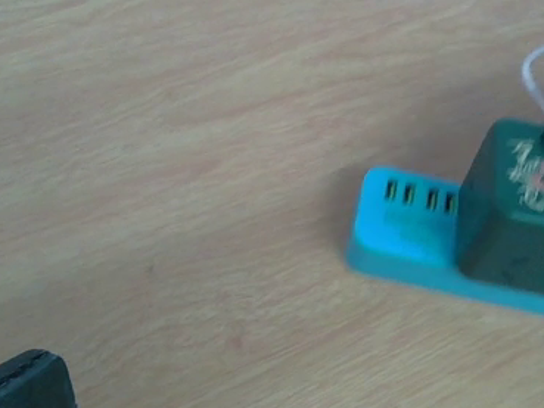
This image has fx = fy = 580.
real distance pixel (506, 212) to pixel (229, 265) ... 143 mm
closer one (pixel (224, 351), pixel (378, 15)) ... pixel (224, 351)
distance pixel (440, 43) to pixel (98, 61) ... 229 mm
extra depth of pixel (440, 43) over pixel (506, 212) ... 178 mm
